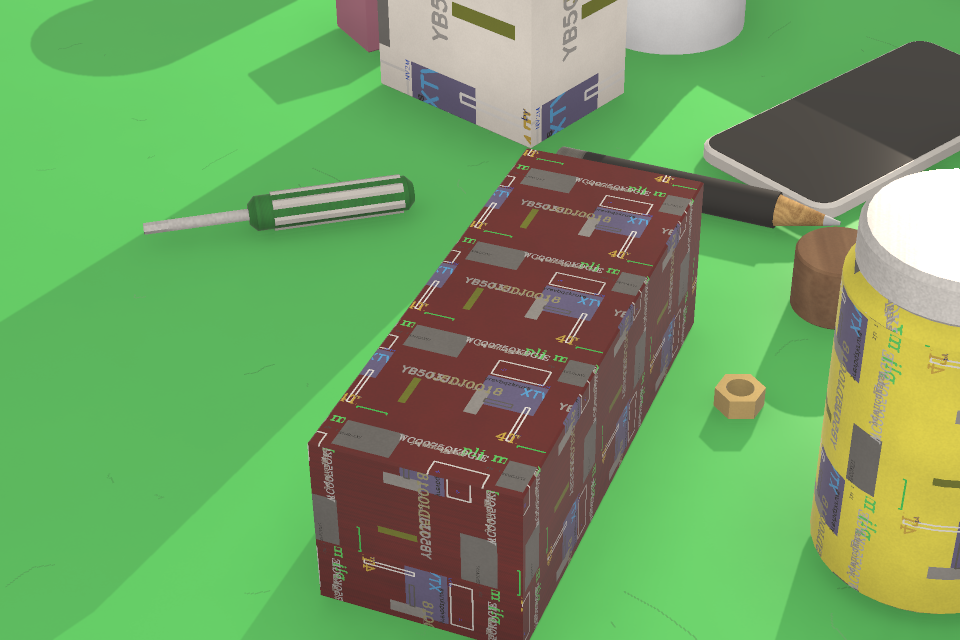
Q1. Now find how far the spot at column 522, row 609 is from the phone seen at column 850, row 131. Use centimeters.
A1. They're about 34.3 cm apart.

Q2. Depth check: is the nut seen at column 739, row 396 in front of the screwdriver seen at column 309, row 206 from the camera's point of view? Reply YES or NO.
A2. YES

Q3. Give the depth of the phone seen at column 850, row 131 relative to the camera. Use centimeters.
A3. The depth is 80.1 cm.

